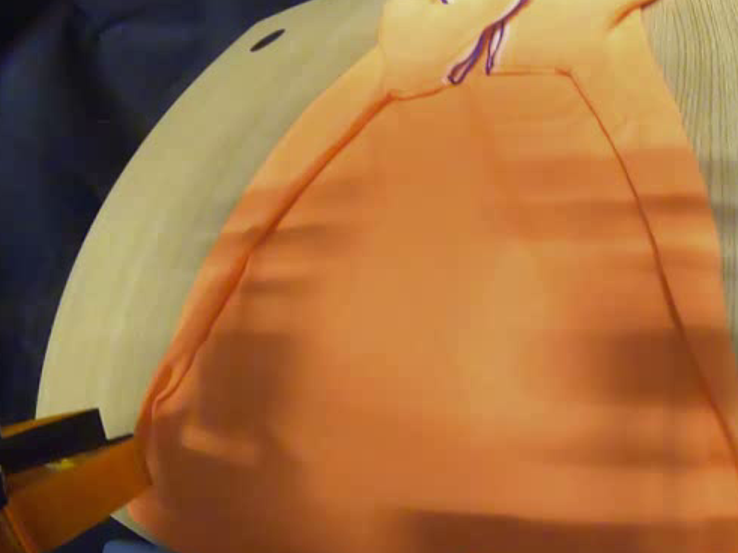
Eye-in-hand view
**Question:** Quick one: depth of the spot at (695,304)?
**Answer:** 166 millimetres.

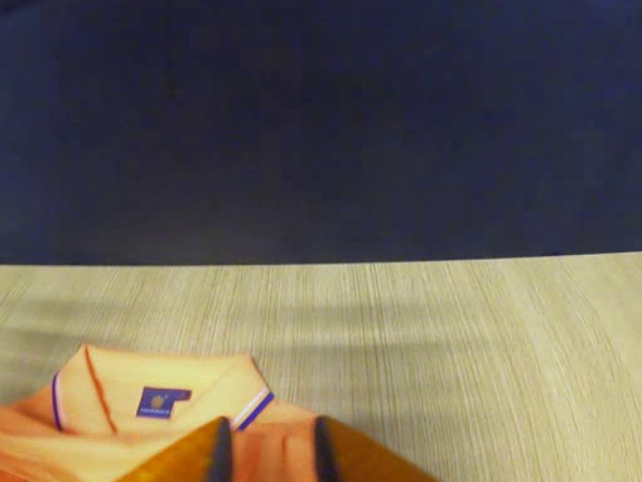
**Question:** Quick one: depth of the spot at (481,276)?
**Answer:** 381 millimetres.

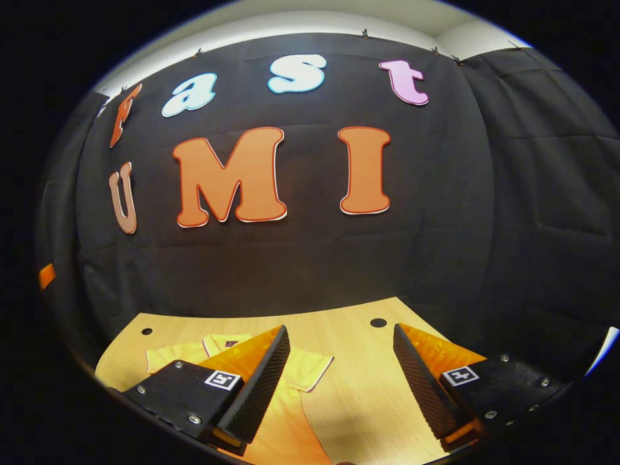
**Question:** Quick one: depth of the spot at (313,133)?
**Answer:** 530 millimetres.

